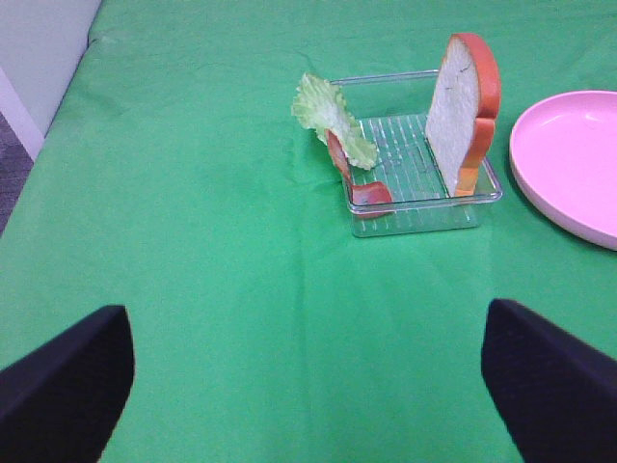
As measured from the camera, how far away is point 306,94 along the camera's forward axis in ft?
1.538

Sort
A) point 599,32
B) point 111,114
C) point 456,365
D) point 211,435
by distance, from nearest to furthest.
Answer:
point 211,435 → point 456,365 → point 111,114 → point 599,32

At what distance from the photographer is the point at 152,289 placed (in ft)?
1.369

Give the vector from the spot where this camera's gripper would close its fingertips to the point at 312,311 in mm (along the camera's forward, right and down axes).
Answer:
(277, 5, 53)

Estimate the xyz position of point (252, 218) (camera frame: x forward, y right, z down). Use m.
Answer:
(0.465, -0.053, 0.008)

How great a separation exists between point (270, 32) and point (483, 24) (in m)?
0.304

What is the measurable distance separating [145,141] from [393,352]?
14.17 inches

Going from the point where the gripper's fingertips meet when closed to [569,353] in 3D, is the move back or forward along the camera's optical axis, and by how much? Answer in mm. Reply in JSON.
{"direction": "back", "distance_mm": 31}

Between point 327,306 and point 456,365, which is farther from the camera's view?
point 327,306

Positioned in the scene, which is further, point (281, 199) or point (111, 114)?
point (111, 114)

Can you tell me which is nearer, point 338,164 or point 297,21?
point 338,164

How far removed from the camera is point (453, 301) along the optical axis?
1.309 ft

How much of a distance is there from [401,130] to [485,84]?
0.163 m

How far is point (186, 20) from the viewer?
719 millimetres

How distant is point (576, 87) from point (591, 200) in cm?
19.2

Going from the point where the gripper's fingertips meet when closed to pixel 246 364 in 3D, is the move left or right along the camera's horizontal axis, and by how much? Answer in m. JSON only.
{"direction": "left", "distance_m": 0.047}

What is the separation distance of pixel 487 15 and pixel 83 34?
580mm

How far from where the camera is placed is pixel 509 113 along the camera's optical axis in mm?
552

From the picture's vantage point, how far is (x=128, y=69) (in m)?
0.640

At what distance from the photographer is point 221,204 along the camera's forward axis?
1.568 feet

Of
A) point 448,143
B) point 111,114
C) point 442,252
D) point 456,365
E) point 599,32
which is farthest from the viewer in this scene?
point 599,32

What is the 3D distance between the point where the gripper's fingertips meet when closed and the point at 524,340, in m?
0.050

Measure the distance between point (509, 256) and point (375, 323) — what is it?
5.50 inches

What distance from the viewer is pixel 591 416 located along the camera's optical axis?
0.080 m

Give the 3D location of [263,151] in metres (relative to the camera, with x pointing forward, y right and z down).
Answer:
(0.527, -0.048, -0.065)

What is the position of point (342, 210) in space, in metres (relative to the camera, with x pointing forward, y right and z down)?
(0.467, 0.035, 0.000)

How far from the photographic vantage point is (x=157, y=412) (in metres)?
0.350
